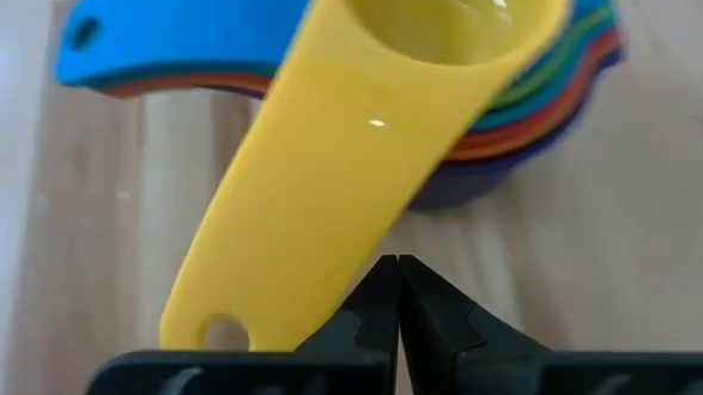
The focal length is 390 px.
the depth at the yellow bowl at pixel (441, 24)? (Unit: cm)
~8.7 cm.
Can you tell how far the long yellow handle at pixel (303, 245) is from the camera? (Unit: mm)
~80 mm.
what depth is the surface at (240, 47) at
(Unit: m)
~0.091 m.
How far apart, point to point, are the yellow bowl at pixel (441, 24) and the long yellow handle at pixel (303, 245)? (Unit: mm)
~58 mm.
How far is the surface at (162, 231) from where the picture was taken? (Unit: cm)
~14.7 cm.
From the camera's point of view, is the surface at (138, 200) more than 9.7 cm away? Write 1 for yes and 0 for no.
1
